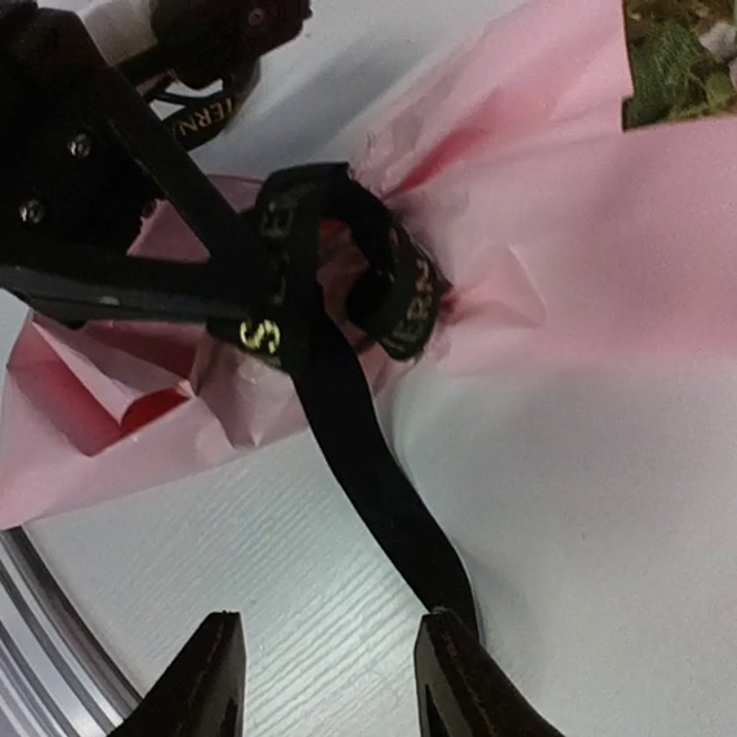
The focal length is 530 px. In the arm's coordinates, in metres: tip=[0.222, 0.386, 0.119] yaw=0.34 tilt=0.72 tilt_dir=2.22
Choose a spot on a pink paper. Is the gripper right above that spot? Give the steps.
Pink paper: pixel (590, 244)
Where the gripper would land: (410, 556)
Error right in the image: about 0.085 m
Error up in the image: about 0.125 m
Image right, in the arm's axes = (cos(yaw), sin(yaw)) = (cos(0.34), sin(0.34)) = (0.943, 0.333)
Image up, in the arm's axes = (-sin(yaw), cos(yaw)) = (-0.333, 0.943)
Move = error right * image right + error up * image up = 0.085 * (0.943, 0.333) + 0.125 * (-0.333, 0.943) = (0.039, 0.146) m
Goal = tip + move = (0.222, 0.386) + (0.039, 0.146) = (0.261, 0.532) m
Length of the move = sqrt(0.039^2 + 0.146^2) = 0.151 m
Lined up (within 0.02 m)? 0.151 >= 0.02, so no
